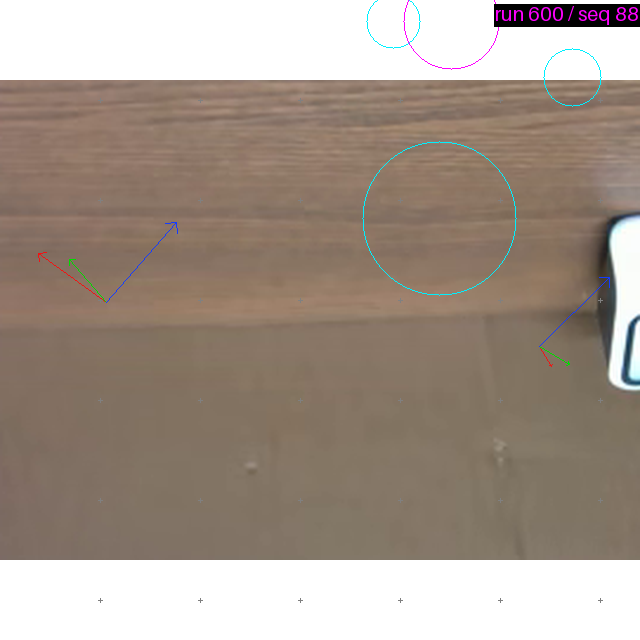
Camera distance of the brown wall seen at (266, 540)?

Looks like 22.4 inches.

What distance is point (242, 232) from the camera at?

19.8 inches, roughly.

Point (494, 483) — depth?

Maybe 23.2 inches.

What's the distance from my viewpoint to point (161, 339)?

24.7 inches or so.

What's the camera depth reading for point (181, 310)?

That's 23.8 inches.

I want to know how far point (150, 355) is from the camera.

Around 24.5 inches.

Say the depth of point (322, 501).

Approximately 22.9 inches.

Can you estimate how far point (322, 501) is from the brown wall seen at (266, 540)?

About 1.9 inches.

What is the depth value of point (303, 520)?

Point (303, 520) sits about 22.7 inches away.

